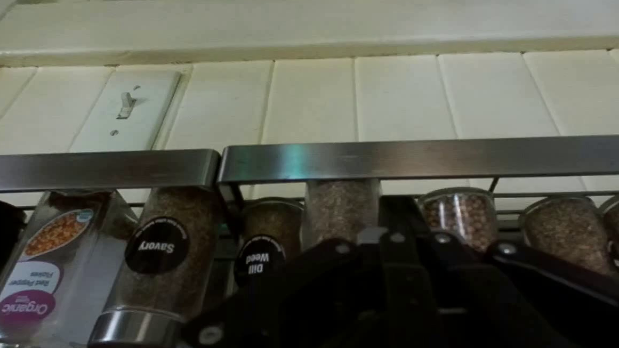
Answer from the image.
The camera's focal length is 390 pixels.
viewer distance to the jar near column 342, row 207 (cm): 19
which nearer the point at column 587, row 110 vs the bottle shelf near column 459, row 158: bottle shelf near column 459, row 158
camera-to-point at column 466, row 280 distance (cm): 10
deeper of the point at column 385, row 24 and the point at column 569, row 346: point at column 385, row 24
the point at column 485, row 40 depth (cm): 38
